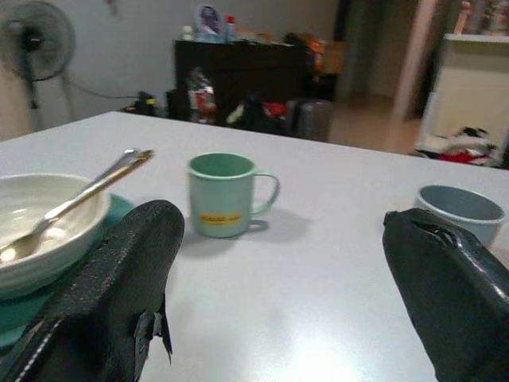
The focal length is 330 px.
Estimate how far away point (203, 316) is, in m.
0.277
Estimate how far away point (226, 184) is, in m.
0.344
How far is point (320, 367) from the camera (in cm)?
24.2
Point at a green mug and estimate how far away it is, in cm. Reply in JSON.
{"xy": [223, 196], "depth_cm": 35.0}
